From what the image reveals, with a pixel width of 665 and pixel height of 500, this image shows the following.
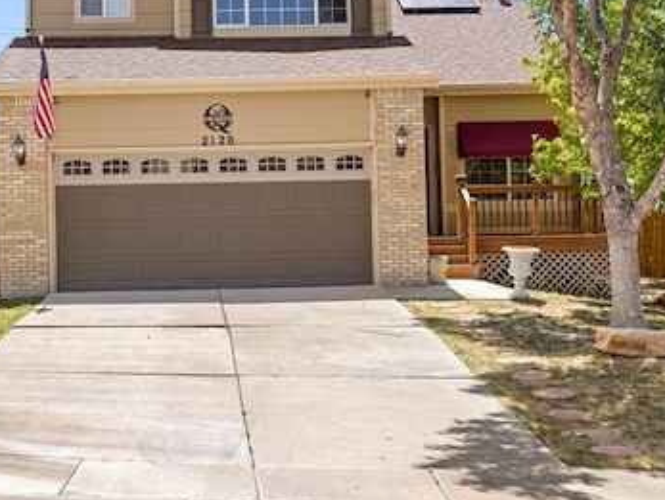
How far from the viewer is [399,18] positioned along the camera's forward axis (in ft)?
71.0

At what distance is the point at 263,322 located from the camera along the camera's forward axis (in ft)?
41.8

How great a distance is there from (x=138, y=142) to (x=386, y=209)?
14.1 ft

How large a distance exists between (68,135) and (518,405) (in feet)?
30.4

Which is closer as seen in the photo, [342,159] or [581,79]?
[581,79]

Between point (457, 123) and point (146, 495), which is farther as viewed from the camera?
point (457, 123)

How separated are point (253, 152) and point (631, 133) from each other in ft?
20.4

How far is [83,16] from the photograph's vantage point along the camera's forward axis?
57.7ft

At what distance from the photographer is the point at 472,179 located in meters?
19.9

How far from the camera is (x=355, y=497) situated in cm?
642

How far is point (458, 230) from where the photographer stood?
18.1 meters

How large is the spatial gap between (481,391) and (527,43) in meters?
12.9

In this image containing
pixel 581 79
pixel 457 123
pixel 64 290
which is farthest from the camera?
pixel 457 123

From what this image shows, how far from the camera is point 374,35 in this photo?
58.4ft

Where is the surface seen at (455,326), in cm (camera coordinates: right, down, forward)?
(162, 101, 1271)

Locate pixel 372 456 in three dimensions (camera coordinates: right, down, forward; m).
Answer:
(0.30, 1.60, 7.39)

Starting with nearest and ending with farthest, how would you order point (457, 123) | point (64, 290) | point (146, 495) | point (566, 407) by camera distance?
point (146, 495) < point (566, 407) < point (64, 290) < point (457, 123)

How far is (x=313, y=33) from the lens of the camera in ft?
57.9

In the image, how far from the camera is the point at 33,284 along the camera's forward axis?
15.1 m

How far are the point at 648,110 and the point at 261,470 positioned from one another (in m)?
9.55

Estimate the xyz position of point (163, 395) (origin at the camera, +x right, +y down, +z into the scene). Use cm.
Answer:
(-162, 139, 891)

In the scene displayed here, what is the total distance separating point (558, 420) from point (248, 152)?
28.0 ft

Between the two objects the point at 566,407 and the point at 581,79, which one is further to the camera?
the point at 581,79
